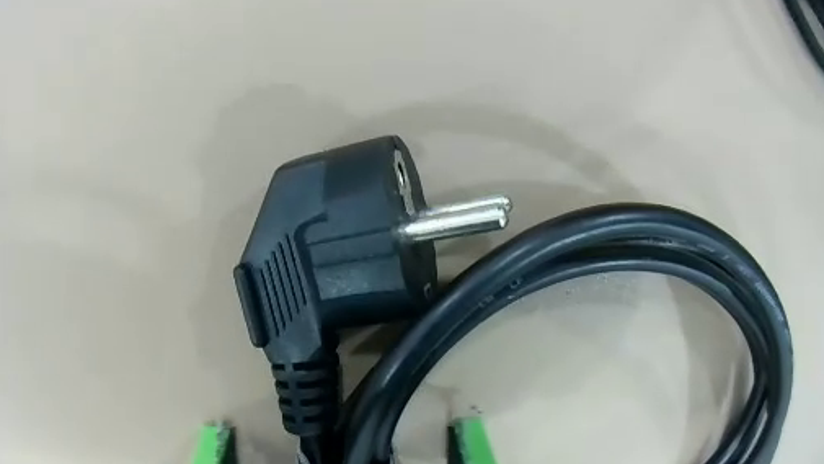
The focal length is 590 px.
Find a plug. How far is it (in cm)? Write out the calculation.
Location: (338, 255)
Edges: (264, 200), (401, 318)
Span in the image = sqrt((401 - 264)**2 + (318 - 200)**2) = 181 px
True span ~ 3.4 cm
Depth = focal length * true span / span in the image = 590 * 3.4 / 181 = 11.1 cm
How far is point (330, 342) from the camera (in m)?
0.118
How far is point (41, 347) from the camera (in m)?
0.134
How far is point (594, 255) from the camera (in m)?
0.122
